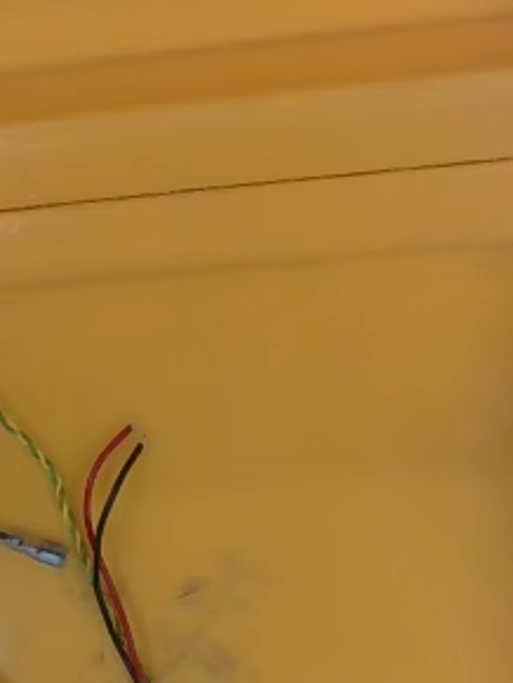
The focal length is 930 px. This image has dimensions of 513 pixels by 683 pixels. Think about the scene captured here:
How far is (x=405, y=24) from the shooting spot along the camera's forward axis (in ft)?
0.718

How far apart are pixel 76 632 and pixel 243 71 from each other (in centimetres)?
17.2

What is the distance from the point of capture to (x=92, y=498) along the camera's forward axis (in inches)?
10.23

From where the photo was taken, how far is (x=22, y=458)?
254mm

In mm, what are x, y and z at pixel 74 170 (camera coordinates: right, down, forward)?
(-33, -30, 165)

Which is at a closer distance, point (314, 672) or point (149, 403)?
point (149, 403)

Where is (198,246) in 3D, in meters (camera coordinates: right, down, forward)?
(-0.011, -0.017, 0.170)

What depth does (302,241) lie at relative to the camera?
0.560 ft

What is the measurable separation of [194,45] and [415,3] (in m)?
0.051

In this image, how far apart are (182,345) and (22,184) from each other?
88mm

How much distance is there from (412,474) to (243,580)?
5.8cm

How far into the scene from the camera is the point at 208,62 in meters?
0.212

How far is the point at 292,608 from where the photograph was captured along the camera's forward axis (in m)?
0.275

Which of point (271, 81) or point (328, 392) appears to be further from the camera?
point (328, 392)

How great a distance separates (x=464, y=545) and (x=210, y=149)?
15.5 cm

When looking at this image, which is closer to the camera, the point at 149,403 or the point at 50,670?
the point at 149,403

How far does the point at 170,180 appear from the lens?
0.166m

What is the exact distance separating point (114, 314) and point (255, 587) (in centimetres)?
9.3

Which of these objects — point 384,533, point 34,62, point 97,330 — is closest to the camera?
point 34,62

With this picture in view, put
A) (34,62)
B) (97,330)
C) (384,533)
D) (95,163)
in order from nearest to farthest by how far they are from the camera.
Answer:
(95,163), (34,62), (97,330), (384,533)

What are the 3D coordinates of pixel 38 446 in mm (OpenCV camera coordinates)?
(-61, 29, 253)

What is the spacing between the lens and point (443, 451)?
25.9 centimetres

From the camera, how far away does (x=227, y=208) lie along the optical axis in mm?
168
